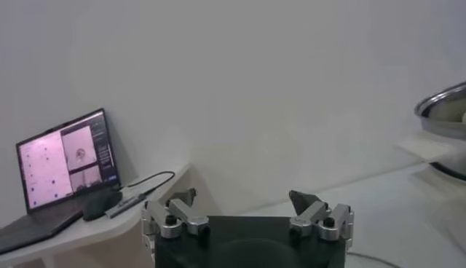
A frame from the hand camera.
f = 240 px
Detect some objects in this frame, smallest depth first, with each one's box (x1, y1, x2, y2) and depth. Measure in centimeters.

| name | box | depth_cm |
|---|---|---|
| black computer mouse | [83, 191, 122, 221] | 50.7 |
| black laptop | [0, 109, 120, 254] | 78.3 |

